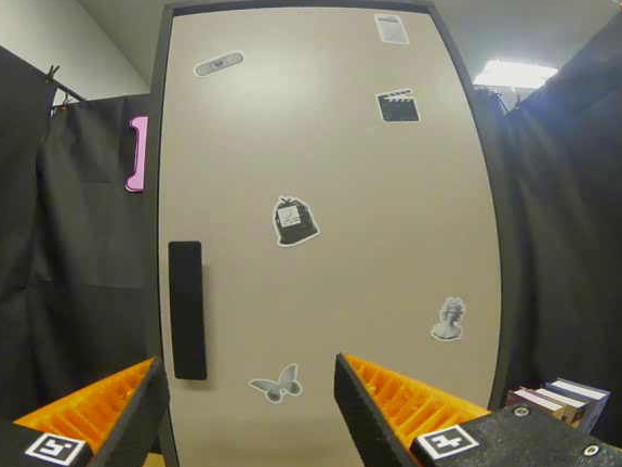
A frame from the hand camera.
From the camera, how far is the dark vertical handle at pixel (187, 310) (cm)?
29.2 cm
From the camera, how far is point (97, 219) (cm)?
99.9 cm
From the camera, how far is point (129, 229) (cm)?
102.2 cm
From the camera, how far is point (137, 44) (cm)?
221.4 cm
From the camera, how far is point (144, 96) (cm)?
126.1 cm
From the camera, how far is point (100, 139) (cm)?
113.8 cm
